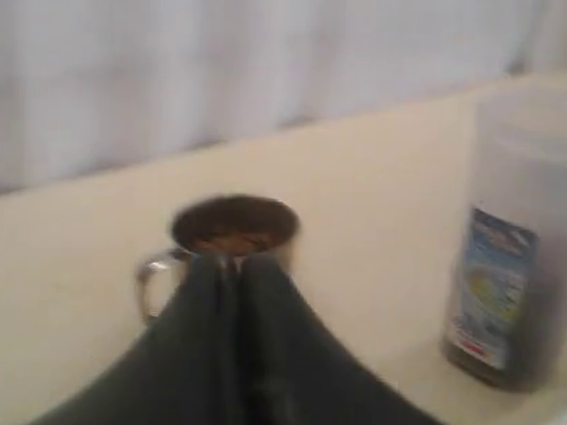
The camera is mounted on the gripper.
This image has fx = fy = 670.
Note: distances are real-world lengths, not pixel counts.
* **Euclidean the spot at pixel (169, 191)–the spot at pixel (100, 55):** 143 mm
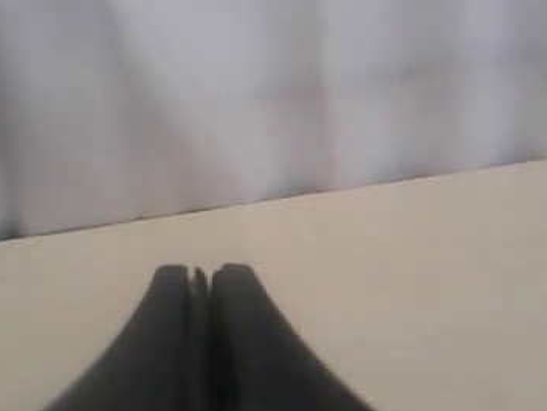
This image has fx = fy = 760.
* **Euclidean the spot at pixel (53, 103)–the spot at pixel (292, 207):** 236 mm
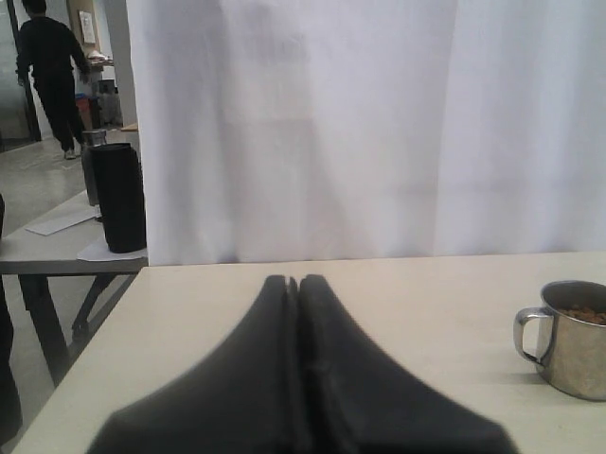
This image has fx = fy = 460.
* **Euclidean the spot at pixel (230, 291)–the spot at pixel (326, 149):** 240 mm
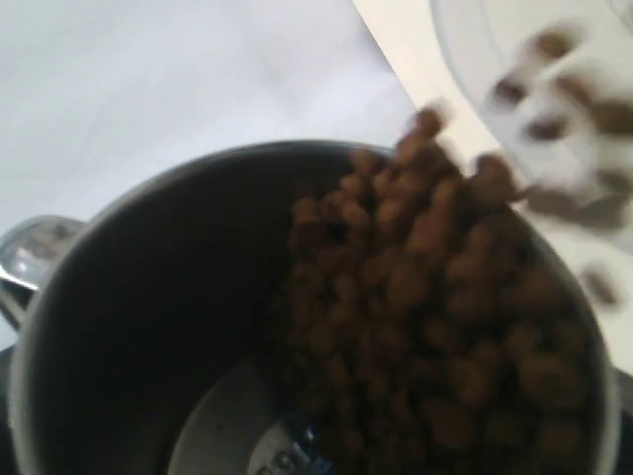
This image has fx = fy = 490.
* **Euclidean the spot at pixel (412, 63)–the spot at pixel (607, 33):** 194 mm
